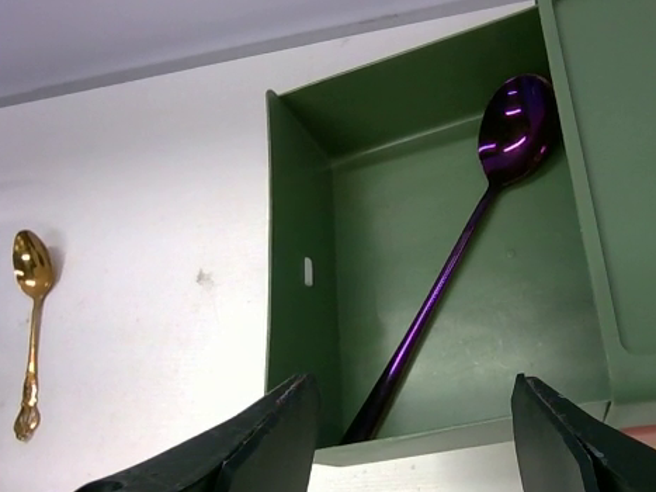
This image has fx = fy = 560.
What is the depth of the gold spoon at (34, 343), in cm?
54.3
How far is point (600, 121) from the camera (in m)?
0.210
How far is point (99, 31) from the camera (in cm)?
60.6
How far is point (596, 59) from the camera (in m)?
0.220
